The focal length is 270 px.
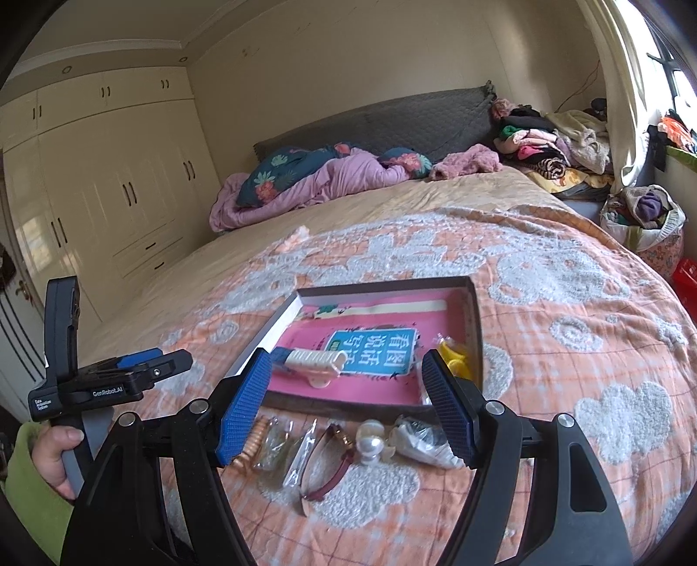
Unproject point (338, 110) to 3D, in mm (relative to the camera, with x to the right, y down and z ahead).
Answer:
(-66, -1528, 1980)

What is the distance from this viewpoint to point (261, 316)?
0.491m

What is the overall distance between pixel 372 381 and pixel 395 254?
35.8cm

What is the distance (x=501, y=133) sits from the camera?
133.0cm

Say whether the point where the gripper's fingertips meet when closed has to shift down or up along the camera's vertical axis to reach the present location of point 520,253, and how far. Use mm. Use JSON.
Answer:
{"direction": "up", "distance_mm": 101}

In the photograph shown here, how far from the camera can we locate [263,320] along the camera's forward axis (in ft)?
1.593

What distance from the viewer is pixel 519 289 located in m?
0.356

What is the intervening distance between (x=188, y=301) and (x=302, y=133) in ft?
6.326

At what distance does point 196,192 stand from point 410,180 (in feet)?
7.221

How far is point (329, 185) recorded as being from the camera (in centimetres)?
152.5

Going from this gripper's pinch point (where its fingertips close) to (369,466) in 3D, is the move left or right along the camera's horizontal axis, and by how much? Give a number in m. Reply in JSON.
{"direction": "right", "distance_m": 0.021}

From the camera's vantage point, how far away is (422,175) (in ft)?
4.694

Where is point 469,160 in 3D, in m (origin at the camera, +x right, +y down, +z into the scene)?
(0.705, -0.718, 1.290)

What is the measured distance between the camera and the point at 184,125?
2133mm

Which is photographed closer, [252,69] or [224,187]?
[224,187]

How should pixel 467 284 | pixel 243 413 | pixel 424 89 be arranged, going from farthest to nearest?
pixel 424 89, pixel 467 284, pixel 243 413

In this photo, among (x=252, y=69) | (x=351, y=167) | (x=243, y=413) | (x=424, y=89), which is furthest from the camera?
(x=252, y=69)

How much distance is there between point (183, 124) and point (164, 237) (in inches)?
51.77

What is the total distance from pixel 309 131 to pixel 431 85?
112.0cm

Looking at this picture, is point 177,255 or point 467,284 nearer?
point 467,284

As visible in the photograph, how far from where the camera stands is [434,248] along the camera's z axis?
22.83 inches

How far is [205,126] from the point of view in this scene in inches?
93.11

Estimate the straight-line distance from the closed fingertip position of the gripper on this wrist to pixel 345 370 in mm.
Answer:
204

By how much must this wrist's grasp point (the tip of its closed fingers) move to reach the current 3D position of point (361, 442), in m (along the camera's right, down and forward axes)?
(0.012, 0.098, 0.072)

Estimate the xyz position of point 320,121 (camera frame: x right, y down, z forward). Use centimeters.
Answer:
(-22.1, -143.4, 201.3)

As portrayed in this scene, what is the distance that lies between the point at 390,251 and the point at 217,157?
283.4 cm

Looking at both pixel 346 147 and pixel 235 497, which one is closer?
pixel 235 497
